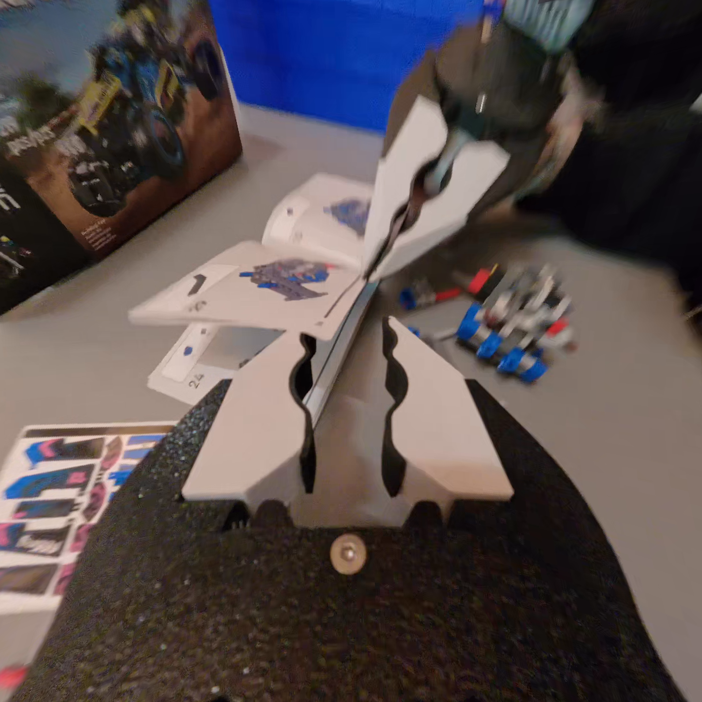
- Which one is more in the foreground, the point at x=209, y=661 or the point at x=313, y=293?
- The point at x=209, y=661.
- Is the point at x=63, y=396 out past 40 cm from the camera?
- No.
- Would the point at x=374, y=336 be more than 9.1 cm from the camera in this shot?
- Yes.
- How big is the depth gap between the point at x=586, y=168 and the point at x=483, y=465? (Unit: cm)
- 17 cm.
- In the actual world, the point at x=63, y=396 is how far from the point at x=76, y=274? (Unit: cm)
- 10 cm.
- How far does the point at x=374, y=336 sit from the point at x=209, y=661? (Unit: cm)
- 18 cm.
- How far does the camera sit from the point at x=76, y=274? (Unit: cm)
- 22 cm.
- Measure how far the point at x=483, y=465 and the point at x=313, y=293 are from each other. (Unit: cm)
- 11 cm.
